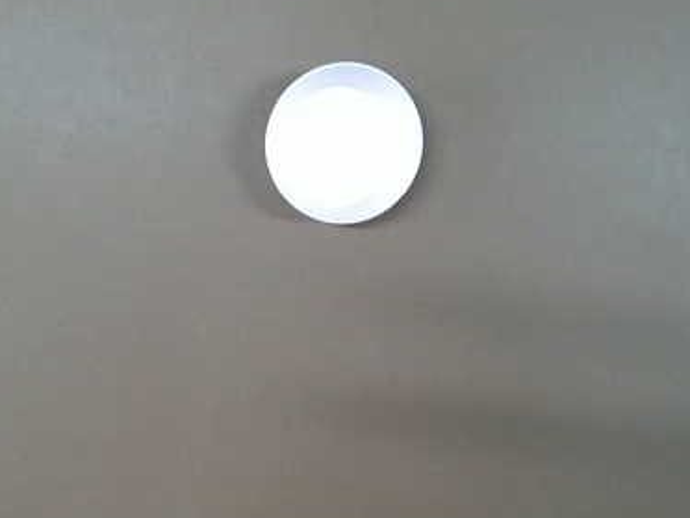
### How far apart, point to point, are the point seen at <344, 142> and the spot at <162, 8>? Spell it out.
Eighteen centimetres.

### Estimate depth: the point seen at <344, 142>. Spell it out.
Sixty centimetres.

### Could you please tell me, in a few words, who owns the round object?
I can't tell from the photo.

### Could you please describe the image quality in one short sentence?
The image is somewhat soft and grainy, with the brightest area overexposed.

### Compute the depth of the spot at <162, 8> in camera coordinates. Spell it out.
Fifty-eight centimetres.

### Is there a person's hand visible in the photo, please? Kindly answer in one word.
No

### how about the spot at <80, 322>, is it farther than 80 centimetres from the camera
Nope.

